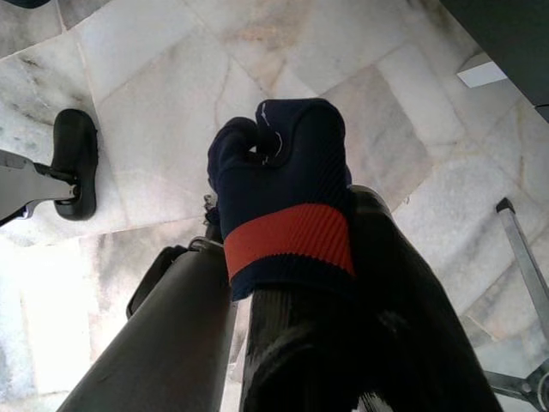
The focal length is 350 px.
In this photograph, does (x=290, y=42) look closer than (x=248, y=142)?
No

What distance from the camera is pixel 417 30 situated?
0.616m

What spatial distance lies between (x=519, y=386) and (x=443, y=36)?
56.9 centimetres

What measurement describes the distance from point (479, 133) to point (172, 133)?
576 mm

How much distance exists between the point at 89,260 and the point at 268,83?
0.469m

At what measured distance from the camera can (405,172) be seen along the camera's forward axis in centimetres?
67.1

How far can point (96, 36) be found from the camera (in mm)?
580

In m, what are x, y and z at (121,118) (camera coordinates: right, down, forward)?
(-0.271, -0.149, 0.609)

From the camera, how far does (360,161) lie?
26.02 inches

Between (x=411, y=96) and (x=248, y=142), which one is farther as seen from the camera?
(x=411, y=96)

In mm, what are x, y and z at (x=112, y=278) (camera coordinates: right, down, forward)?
(-314, 146, 668)

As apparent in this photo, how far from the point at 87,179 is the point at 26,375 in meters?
0.445

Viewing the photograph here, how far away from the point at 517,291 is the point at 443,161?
0.330 metres

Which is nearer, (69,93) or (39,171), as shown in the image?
(39,171)

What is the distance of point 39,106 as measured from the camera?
600 mm

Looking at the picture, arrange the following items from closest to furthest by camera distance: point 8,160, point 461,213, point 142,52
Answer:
point 8,160 → point 142,52 → point 461,213

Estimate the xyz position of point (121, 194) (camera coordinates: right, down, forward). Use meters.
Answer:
(-0.282, -0.016, 0.635)

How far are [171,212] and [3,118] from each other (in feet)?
1.081

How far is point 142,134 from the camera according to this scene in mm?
616

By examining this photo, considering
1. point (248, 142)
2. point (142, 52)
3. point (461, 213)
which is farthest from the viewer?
point (461, 213)

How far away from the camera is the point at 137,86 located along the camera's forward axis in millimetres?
600

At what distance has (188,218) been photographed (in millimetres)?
648

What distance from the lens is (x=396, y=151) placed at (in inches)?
26.01
